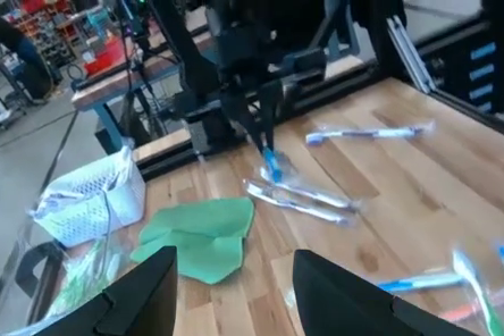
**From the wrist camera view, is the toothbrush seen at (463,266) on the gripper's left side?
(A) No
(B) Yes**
(A)

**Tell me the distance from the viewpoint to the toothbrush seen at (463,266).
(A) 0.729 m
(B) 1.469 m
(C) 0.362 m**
(C)

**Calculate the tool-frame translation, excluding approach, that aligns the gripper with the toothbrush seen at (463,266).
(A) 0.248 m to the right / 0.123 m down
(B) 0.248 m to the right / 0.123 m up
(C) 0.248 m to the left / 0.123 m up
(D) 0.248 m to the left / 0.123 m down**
(A)

